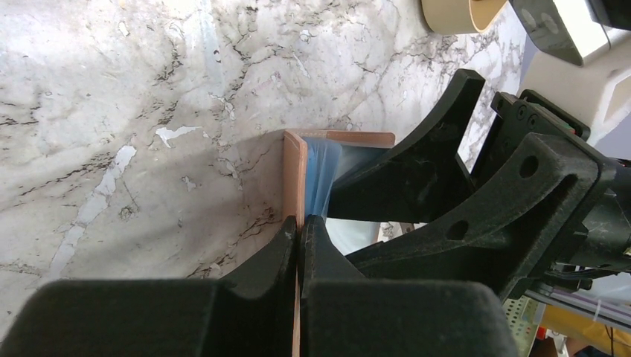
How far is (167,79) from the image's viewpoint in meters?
0.140

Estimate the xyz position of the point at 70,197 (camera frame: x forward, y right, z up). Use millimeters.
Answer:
(123, -96, -6)

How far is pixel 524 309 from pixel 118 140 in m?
0.888

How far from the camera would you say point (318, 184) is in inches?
6.93

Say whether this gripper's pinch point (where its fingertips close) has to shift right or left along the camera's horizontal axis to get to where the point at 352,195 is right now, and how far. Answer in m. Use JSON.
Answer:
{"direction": "right", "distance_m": 0.029}

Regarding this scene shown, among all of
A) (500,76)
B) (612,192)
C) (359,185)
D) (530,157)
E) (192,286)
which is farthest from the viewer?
(500,76)

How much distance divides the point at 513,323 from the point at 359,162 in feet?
2.421

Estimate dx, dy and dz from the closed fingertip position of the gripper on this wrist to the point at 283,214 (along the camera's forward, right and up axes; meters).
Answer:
(0.053, -0.015, -0.001)

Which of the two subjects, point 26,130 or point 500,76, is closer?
point 26,130

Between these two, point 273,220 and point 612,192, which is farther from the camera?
point 273,220

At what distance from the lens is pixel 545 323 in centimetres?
78.6

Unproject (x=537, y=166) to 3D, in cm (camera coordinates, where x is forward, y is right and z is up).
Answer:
(10.6, 7.2, 0.6)

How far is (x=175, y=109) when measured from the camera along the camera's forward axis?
5.72 inches

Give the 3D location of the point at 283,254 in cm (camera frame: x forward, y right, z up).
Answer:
(9.5, -1.1, -2.1)

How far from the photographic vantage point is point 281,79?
185mm

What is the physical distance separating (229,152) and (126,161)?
0.049 metres

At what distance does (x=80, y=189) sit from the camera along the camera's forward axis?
12.5cm

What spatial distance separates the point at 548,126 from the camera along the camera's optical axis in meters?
0.118

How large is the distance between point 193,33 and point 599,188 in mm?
165

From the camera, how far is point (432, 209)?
207 millimetres

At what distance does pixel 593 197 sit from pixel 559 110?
48mm

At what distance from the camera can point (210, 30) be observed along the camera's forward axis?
0.149 m

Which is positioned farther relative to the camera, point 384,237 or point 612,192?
point 384,237

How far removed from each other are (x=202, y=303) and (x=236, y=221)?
15.5 cm

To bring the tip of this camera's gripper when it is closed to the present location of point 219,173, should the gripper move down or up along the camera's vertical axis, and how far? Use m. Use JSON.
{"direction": "up", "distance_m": 0.023}

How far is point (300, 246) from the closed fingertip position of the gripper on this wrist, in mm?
40

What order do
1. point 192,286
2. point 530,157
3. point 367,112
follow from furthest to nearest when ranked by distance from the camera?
point 367,112 > point 530,157 > point 192,286
